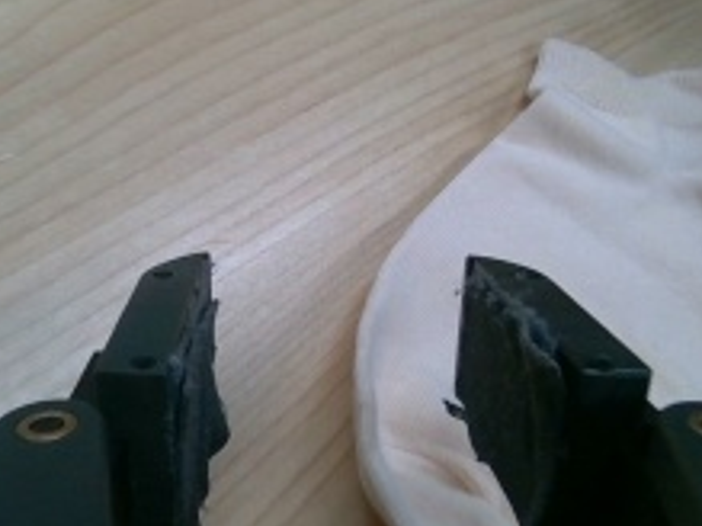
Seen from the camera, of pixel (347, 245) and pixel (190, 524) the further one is pixel (347, 245).
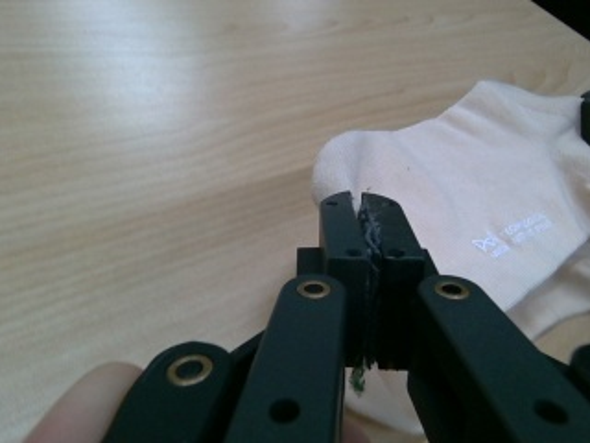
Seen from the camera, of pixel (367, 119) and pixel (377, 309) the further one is pixel (367, 119).
